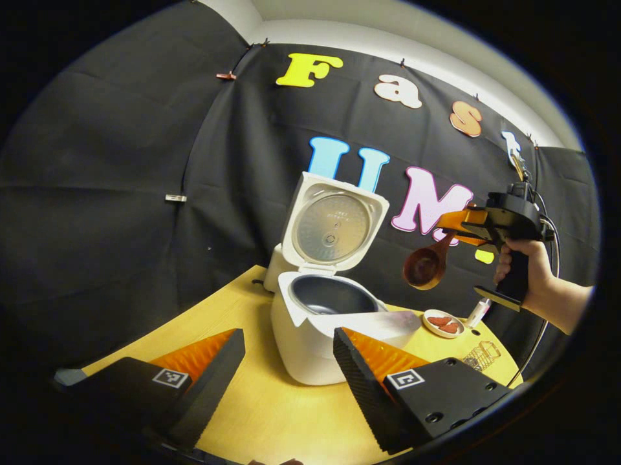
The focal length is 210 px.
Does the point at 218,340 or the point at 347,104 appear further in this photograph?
the point at 347,104

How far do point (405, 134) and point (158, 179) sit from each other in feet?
3.37

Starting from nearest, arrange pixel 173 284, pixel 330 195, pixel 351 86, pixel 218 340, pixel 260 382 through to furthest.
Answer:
pixel 218 340 → pixel 260 382 → pixel 330 195 → pixel 351 86 → pixel 173 284

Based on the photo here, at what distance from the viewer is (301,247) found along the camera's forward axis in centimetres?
50.3

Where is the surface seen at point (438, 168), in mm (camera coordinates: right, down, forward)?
(547, -307, 714)

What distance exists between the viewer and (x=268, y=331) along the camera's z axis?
438 mm

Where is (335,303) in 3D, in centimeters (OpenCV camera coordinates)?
(7.0, 21.4, 51.7)

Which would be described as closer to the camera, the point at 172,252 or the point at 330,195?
the point at 330,195

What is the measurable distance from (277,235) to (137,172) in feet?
2.04

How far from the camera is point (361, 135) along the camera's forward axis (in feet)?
2.43

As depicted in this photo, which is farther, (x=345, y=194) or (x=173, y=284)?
(x=173, y=284)

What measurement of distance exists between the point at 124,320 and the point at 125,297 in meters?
0.14

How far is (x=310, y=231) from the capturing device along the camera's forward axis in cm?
49.2

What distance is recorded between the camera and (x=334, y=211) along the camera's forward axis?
0.48 metres

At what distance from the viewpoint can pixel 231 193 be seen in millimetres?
813

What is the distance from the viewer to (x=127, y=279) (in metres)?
0.56

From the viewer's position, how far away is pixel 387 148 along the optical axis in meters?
0.73

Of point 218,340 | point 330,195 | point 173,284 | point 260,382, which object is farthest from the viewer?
point 173,284

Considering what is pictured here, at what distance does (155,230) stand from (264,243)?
1.553ft

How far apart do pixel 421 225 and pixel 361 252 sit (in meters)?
0.39

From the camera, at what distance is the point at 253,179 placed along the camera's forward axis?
78.4 centimetres

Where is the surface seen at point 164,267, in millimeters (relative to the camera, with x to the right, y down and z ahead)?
(-655, 181, 753)

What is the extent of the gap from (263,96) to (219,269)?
94.2 cm
